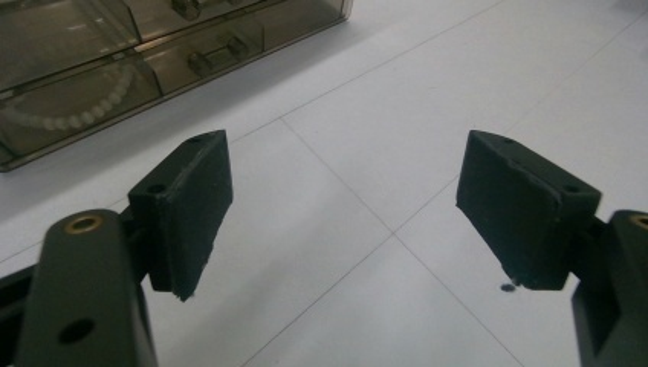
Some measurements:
camera-to-point at (135,136) minus camera-to-box near (115,46)?

2.3 cm.

distance the point at (381,81) and the box near (115,46)

15.2 cm.

How far away from the viewer does the point at (428,219) sit?

17.2 cm.

how much deeper in the frame is the point at (381,81) than the point at (31,139)

7.1 cm.

Using depth, how far is the point at (135,136) from the point at (83,42)?

4.9 cm.

Tell me how far into the scene the point at (384,147) sits, measured from the camera.

19.3 cm.

